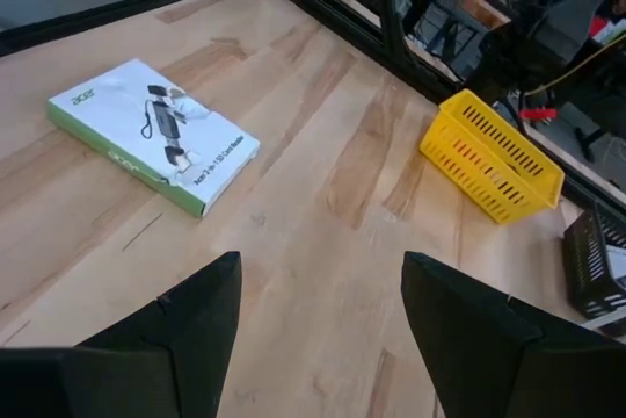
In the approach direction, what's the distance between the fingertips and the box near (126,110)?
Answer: 156 mm
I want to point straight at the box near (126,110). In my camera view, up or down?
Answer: up
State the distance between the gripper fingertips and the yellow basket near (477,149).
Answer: 337 mm
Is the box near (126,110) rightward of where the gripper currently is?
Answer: no
